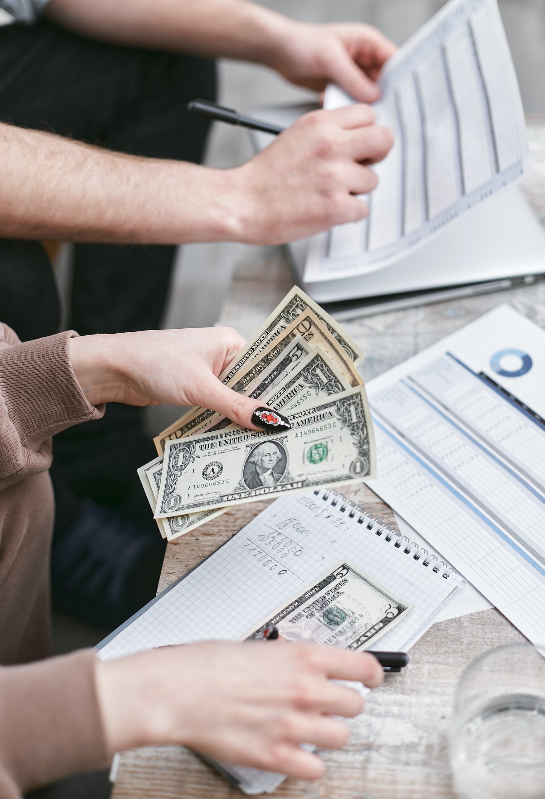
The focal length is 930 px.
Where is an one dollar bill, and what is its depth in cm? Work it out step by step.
Position in the image: (270, 458)
Edges: (160, 488), (371, 431)
Span in pixels = √((371 − 160)² + (488 − 431)²) = 219 px
Real span ≈ 14.6 cm
Distance from the camera = focal length × real span ÷ span in pixels = 930 × 14.6 ÷ 219 = 62.0 cm
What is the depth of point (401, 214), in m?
0.808
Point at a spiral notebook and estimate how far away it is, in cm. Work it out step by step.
Position in the image: (279, 576)
Edges: (100, 643), (423, 547)
Span in pixels = √((423 − 100)² + (643 − 547)²) = 337 px
Real span ≈ 22.7 cm
Distance from the camera = focal length × real span ÷ span in pixels = 930 × 22.7 ÷ 337 = 62.6 cm
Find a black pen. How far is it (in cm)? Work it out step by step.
Position in the image: (382, 657)
Edges: (262, 633), (406, 663)
Span in pixels = √((406 − 262)² + (663 − 633)²) = 147 px
Real span ≈ 9.1 cm
Distance from the camera = focal length × real span ÷ span in pixels = 930 × 9.1 ÷ 147 = 57.6 cm
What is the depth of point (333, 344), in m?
0.644
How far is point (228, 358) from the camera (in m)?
0.656
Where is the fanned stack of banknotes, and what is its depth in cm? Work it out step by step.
Position in the image: (270, 459)
Edges: (157, 524), (356, 347)
Span in pixels = √((356 − 157)² + (524 − 347)²) = 266 px
Real span ≈ 18.2 cm
Distance from the camera = focal length × real span ÷ span in pixels = 930 × 18.2 ÷ 266 = 63.6 cm
